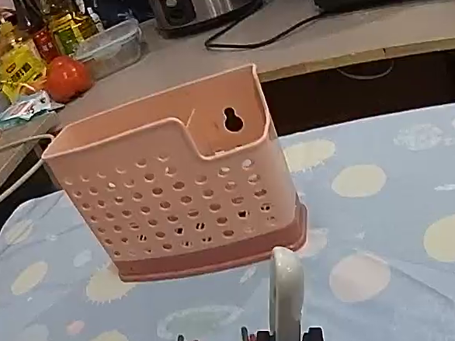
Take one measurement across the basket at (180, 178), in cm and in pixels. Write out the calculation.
Actual size ≈ 15.9 cm
Edge pixels: (145, 98), (205, 272)
Size in pixels = √((205 - 145)² + (272 - 98)²) = 184 px
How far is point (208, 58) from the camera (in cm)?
79.1
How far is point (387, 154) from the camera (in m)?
0.473
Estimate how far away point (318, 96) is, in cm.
76.8
